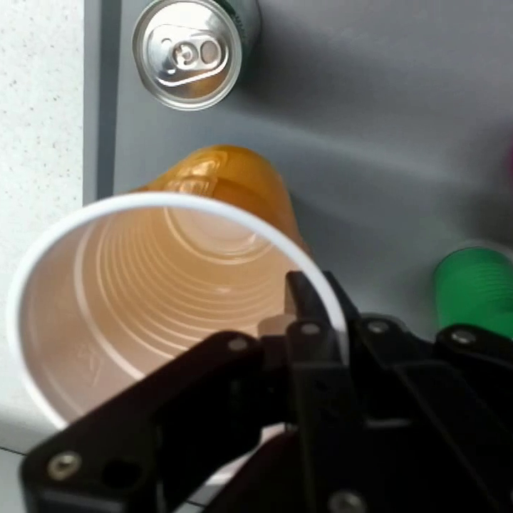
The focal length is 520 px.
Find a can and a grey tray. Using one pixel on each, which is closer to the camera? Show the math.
Can: pixel (196, 34), depth: about 24.2 cm
Grey tray: pixel (389, 93), depth: about 34.3 cm
Comparison: 24.2 < 34.3
Closer: can
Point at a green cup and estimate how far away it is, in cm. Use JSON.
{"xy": [487, 298], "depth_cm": 33.4}
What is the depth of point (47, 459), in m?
0.087
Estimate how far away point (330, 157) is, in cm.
37.2
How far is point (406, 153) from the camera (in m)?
0.362
